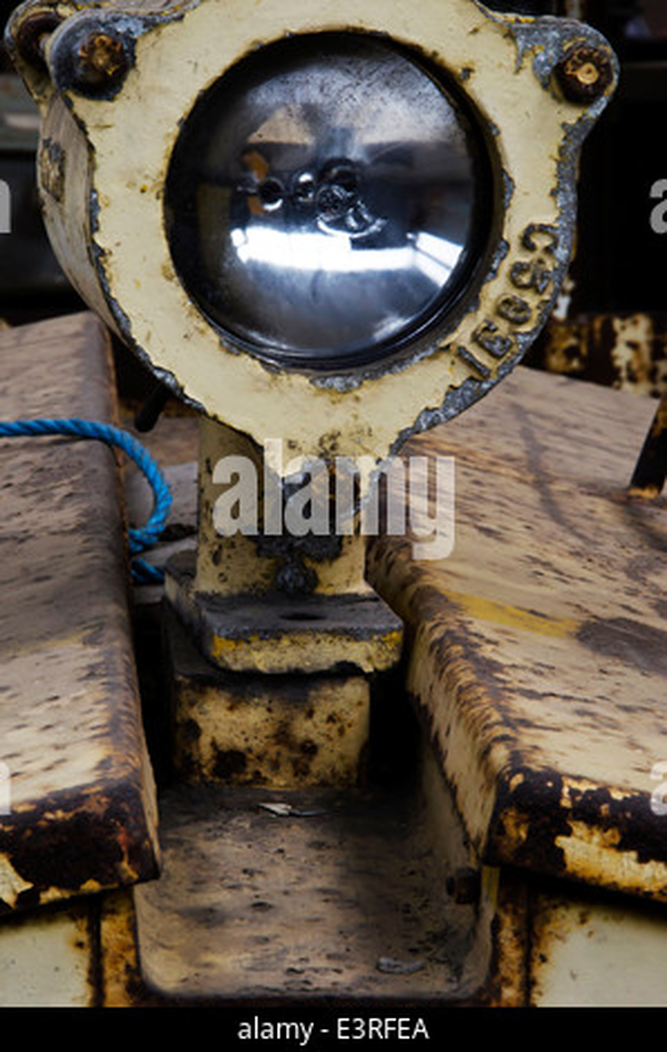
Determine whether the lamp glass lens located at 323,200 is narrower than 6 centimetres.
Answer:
no
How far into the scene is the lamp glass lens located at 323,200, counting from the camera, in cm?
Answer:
about 107.0 centimetres
